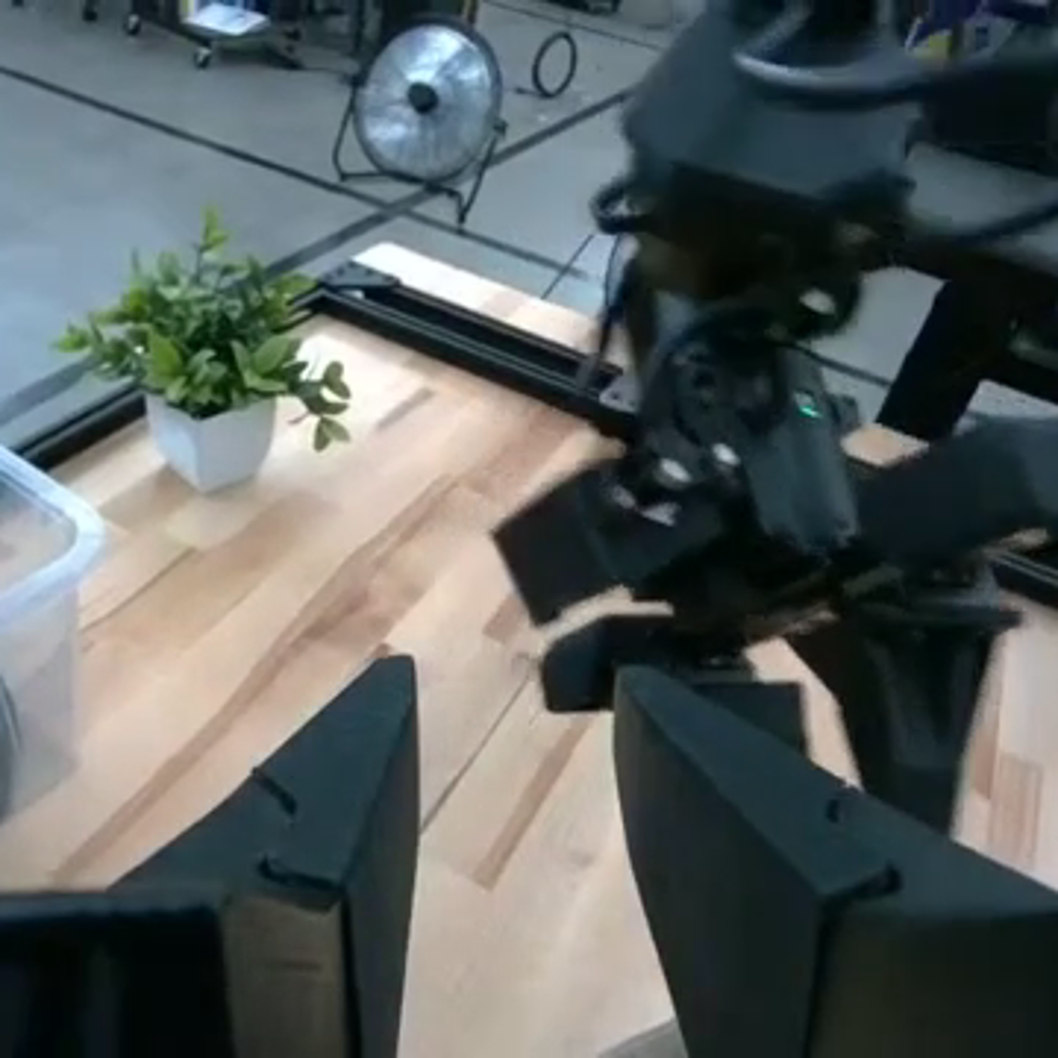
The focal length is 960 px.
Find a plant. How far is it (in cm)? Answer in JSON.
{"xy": [195, 336], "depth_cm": 59.2}
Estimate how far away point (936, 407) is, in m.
1.003
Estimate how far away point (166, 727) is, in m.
0.516
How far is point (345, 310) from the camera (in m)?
0.880
